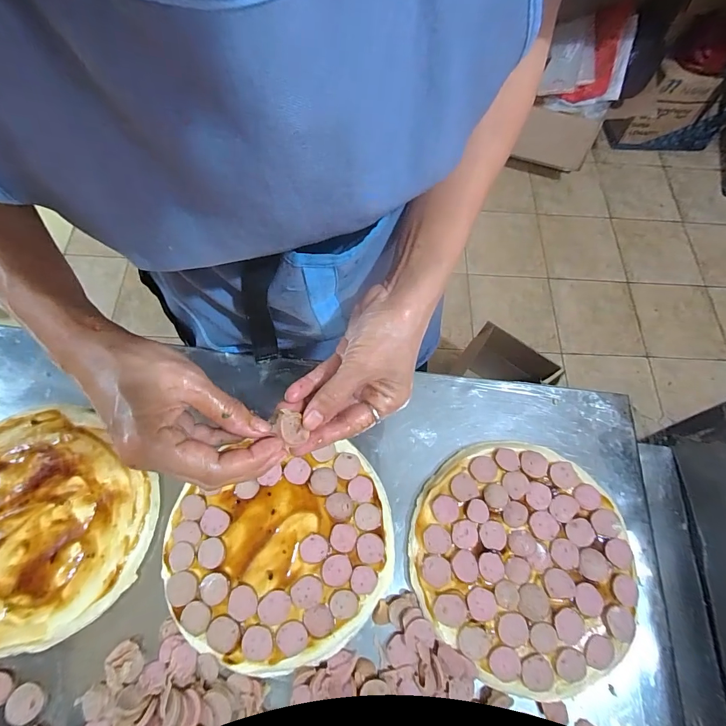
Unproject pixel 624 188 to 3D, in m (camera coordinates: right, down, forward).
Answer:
(1.131, -0.754, 1.675)

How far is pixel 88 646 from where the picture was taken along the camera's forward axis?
33.0cm

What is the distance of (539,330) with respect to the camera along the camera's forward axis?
4.461ft

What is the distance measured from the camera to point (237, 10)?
0.110 m

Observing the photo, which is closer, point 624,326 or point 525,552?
point 525,552

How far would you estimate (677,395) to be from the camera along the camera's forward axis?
1.244 m

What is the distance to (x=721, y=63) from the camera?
1.448 metres

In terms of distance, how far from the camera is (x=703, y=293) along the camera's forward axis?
1.478m

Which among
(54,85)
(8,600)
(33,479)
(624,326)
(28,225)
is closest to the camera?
(54,85)

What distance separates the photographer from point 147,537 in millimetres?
352

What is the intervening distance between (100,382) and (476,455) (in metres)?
0.319

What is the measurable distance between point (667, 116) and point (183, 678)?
92.44 inches

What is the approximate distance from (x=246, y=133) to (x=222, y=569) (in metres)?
0.332

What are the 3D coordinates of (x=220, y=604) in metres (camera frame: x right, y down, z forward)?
(-0.119, 0.201, 0.324)

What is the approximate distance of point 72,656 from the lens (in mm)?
326

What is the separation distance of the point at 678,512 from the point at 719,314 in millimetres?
1461

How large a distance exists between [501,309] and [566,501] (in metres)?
1.095

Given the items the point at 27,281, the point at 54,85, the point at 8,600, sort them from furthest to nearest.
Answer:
the point at 8,600 → the point at 27,281 → the point at 54,85

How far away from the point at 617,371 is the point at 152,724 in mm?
1435

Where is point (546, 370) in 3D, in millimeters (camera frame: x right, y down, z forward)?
(474, 20, 1001)

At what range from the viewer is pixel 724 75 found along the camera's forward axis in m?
1.431

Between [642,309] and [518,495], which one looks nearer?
[518,495]

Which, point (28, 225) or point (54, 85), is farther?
point (28, 225)
